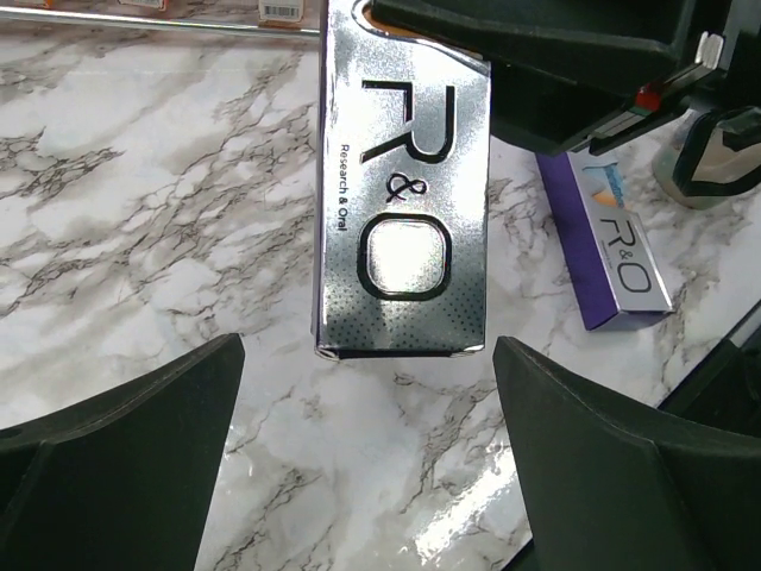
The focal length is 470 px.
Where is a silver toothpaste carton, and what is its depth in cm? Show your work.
Position in the image: (400, 256)
Edges: (398, 355), (407, 36)
Size in the image = sqrt((407 - 398)^2 + (355 - 36)^2) = 319 px
Physical size ≈ 8.8 cm
Depth = focal length * physical size / size in the image = 470 * 8.8 / 319 = 13.0 cm
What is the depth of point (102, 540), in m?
0.08
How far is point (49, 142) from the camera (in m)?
0.33
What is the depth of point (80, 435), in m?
0.07
